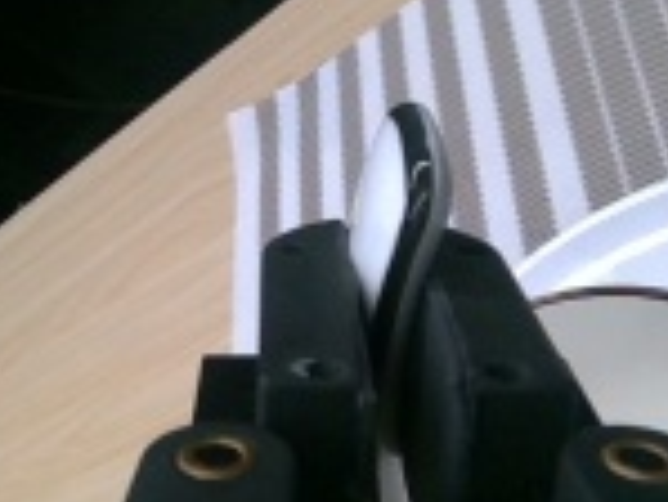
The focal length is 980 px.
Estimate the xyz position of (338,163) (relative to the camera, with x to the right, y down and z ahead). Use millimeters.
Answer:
(1, -34, 376)

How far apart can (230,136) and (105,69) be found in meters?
1.24

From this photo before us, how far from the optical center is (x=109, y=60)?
1.60 metres

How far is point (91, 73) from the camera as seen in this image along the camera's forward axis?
1.60 metres

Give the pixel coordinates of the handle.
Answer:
(401, 226)

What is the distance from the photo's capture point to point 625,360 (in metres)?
0.19

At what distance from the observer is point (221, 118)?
453mm

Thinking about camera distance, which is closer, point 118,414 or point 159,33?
point 118,414

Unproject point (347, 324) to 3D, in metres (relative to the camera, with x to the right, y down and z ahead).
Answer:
(0.001, 0.007, 0.089)

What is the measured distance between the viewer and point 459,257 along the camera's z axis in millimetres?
103

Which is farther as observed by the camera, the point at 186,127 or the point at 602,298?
the point at 186,127

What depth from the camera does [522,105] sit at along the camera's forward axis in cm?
32.1

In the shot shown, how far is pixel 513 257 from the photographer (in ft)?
0.98

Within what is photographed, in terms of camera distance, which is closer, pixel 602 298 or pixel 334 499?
pixel 334 499

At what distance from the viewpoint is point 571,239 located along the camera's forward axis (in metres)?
0.26

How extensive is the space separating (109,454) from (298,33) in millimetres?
202

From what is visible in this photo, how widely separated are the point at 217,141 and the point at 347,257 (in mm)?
344

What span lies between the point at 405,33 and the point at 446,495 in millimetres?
320
